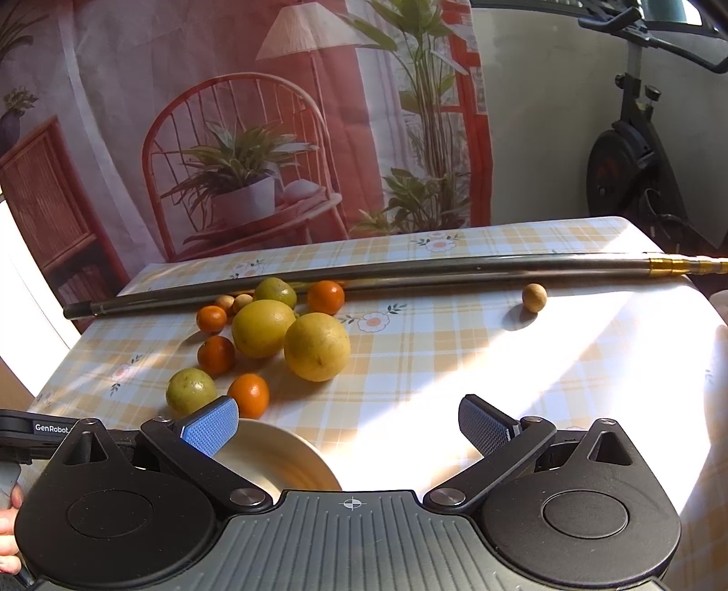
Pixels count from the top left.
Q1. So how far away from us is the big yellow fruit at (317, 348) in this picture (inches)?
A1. 10.3 in

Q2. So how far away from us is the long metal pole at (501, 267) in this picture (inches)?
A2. 12.8 in

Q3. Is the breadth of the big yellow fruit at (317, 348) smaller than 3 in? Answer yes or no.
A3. yes

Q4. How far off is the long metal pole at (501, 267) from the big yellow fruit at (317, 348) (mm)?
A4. 207 mm

